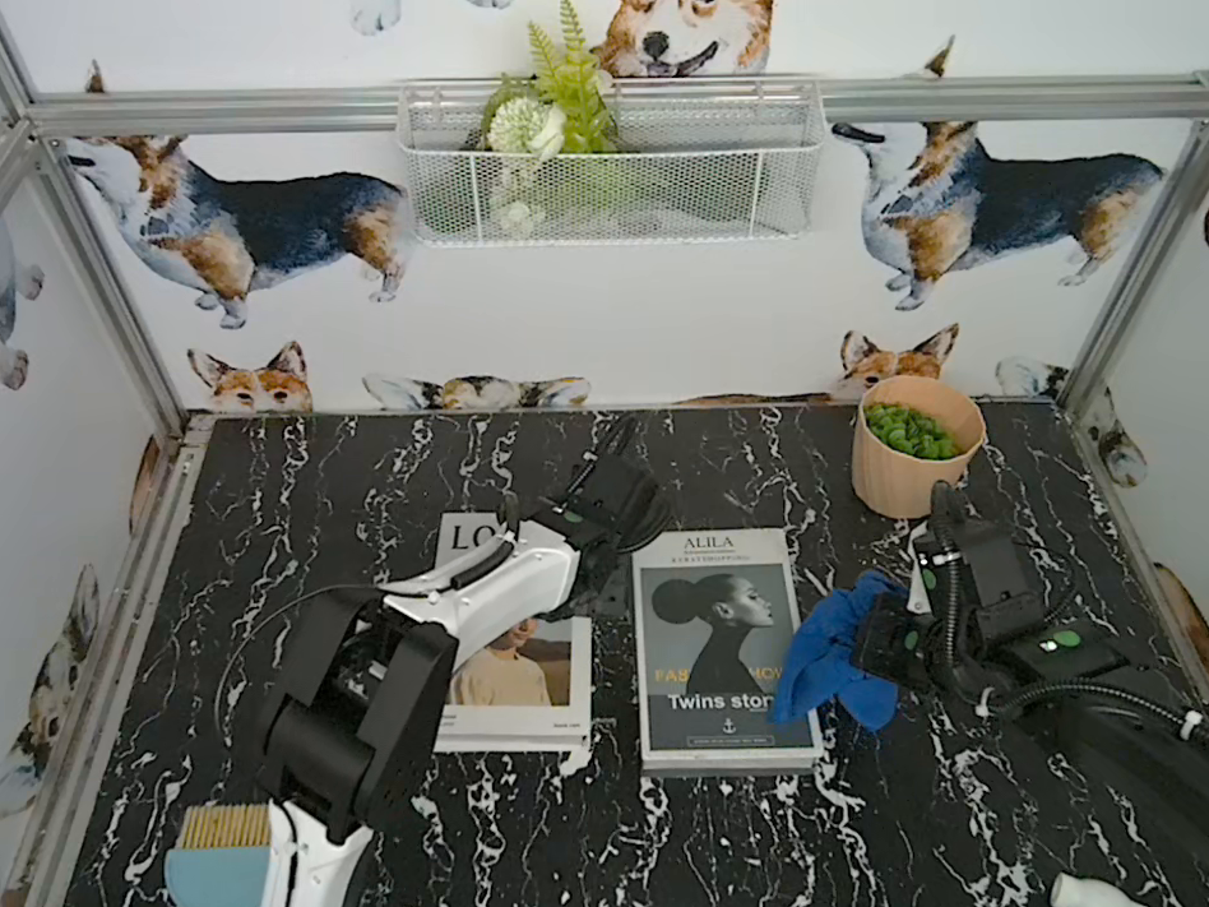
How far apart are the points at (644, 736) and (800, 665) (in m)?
0.16
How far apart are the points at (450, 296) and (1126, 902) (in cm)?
92.4
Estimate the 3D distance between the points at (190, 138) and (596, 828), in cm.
80.3
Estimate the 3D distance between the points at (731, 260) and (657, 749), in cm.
56.8
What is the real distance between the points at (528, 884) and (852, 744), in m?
0.34
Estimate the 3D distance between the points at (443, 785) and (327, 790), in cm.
38.2
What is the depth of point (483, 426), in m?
1.23
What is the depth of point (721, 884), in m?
0.86
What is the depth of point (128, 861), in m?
0.88
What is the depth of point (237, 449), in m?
1.22
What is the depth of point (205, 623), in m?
1.04
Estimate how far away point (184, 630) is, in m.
1.04
